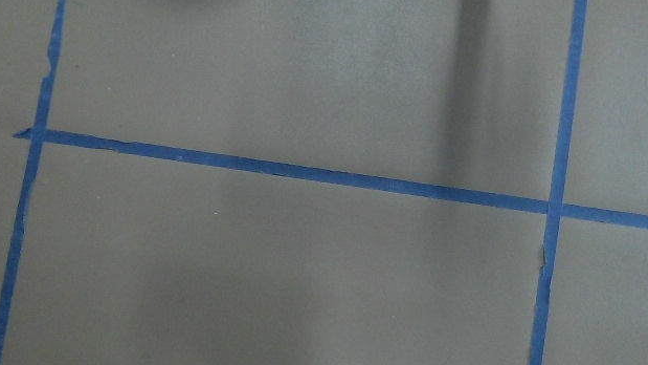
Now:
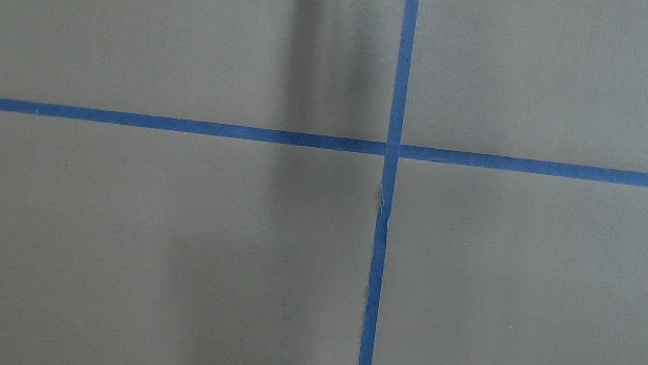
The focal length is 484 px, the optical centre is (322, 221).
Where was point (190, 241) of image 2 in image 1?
[345, 298]
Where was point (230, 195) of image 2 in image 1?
[388, 251]
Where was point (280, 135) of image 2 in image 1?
[439, 191]
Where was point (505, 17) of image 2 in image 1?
out of view
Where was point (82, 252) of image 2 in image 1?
[231, 307]
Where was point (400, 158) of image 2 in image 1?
[562, 218]
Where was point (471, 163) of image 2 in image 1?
[633, 224]
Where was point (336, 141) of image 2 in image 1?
[497, 198]
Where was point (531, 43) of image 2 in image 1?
out of view
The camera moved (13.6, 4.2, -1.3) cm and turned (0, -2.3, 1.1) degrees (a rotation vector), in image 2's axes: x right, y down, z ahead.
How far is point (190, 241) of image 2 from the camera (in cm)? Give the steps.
Match in image 1: (345, 298)
Lens distortion: small
With the camera's turn undone = (345, 298) rotated by (0, 2.3, -1.1) degrees = (366, 298)
Shift in x = 366 - 190 = 176 px
Pixels from centre = 366 - 322 = 44 px
Depth = (focal length × move right - pixels from centre × move ahead) / shift = (484 × 13.6 - 44 × (-1.3)) / 176 = (6582.4 - (-57.2)) / 176 = 6639.6 / 176 = 37.7 cm
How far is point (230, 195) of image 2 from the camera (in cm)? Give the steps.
Match in image 1: (388, 251)
Lens distortion: small
With the camera's turn undone = (388, 251) rotated by (0, 2.3, -1.1) degrees = (408, 250)
Shift in x = 408 - 230 = 178 px
Pixels from centre = 408 - 322 = 86 px
Depth = (focal length × move right - pixels from centre × move ahead) / shift = (484 × 13.6 - 86 × (-1.3)) / 178 = (6582.4 - (-111.8)) / 178 = 6694.2 / 178 = 37.6 cm
